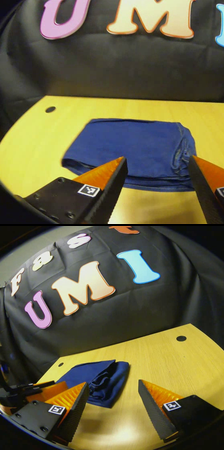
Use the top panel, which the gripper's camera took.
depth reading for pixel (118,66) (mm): 488
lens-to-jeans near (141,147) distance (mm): 299
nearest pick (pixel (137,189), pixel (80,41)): pixel (137,189)
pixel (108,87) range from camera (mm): 563
